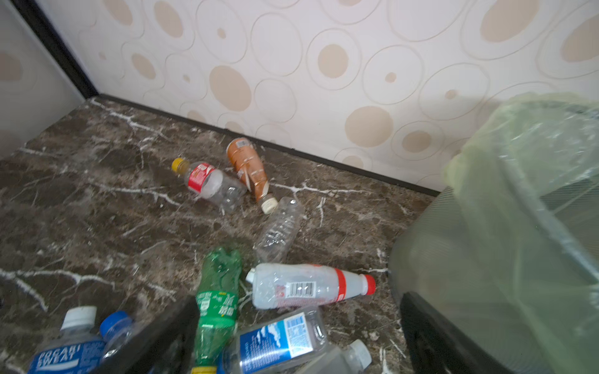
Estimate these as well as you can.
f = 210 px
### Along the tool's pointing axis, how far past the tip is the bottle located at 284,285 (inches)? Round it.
~6 in.

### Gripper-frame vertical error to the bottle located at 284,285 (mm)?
Down by 174 mm.

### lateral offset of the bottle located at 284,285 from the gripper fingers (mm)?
Left by 19 mm.

